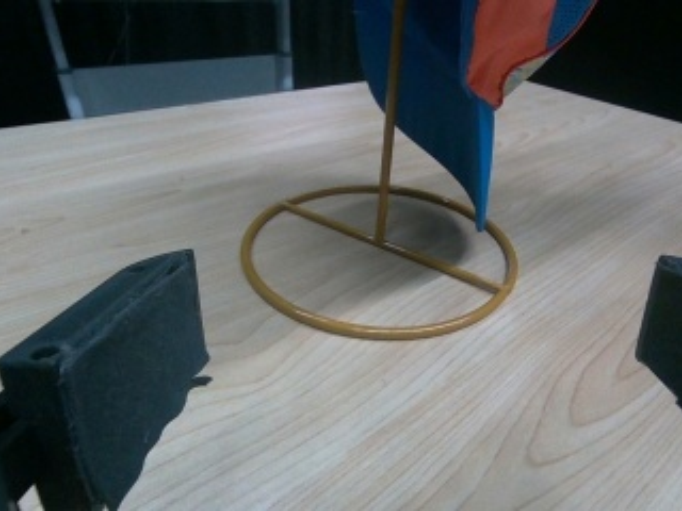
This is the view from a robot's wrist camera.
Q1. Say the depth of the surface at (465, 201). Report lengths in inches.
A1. 13.0 inches

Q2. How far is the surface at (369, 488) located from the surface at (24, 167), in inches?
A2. 13.6 inches

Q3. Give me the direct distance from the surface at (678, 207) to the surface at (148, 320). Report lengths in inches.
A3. 15.5 inches

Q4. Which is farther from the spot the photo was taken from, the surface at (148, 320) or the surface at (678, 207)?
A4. the surface at (678, 207)

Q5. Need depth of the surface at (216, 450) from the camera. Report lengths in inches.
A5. 6.3 inches

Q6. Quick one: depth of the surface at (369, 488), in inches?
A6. 5.8 inches

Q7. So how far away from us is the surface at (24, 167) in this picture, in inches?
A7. 13.9 inches

